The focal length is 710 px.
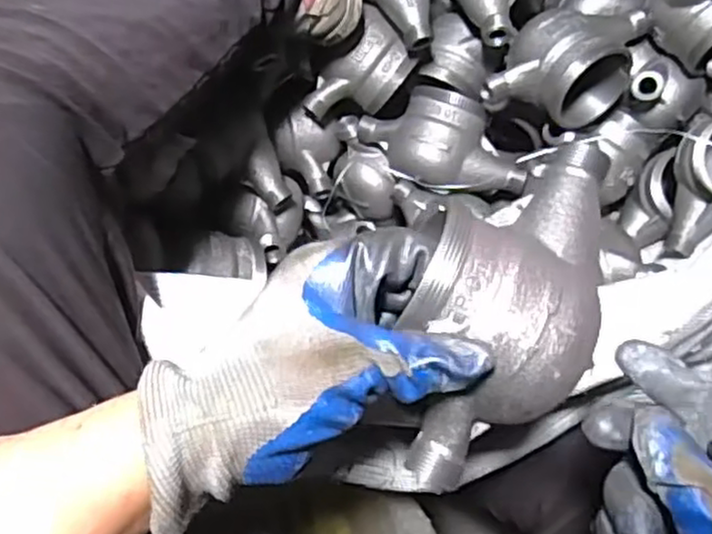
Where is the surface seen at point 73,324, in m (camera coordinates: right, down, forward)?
(-0.121, 0.024, 0.299)

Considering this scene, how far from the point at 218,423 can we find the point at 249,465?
22mm

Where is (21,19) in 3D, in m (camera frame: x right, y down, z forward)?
(-0.153, -0.113, 0.316)

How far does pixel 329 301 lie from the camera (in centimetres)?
27.6

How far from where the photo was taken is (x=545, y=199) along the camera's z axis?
316 mm

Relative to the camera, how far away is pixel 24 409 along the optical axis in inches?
11.18

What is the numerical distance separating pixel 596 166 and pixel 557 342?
0.089 meters

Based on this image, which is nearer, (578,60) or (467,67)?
(578,60)

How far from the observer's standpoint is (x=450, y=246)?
0.286 meters

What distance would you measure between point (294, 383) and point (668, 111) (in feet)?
1.730

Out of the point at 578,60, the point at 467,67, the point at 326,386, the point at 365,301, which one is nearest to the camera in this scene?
the point at 326,386

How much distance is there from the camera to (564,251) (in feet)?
0.997

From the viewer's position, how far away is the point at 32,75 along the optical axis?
0.301 metres

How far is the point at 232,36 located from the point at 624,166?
15.67 inches

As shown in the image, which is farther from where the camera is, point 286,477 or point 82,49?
point 82,49

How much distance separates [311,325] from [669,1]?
506mm

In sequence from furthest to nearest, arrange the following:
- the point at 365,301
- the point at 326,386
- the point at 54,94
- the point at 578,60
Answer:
the point at 578,60 > the point at 54,94 > the point at 365,301 > the point at 326,386

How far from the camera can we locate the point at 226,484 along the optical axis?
0.268m

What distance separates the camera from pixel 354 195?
2.349 feet

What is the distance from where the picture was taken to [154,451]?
249mm

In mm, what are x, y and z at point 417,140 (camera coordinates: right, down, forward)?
(54, -113, 637)

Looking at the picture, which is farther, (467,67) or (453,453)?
(467,67)

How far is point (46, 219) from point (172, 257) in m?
0.314
